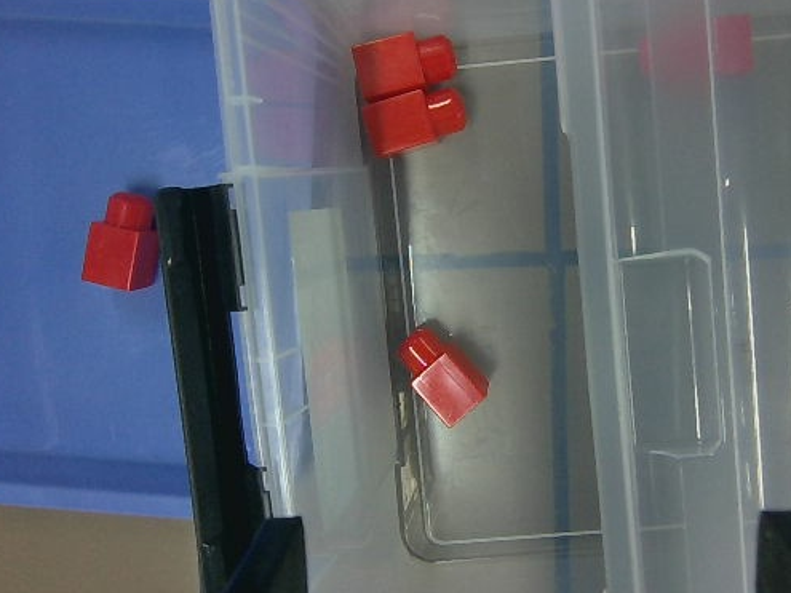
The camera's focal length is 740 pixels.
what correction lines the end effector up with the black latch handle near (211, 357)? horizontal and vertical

left 119 millimeters and up 3 millimeters

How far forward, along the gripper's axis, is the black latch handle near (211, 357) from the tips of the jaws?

about 147 millimeters

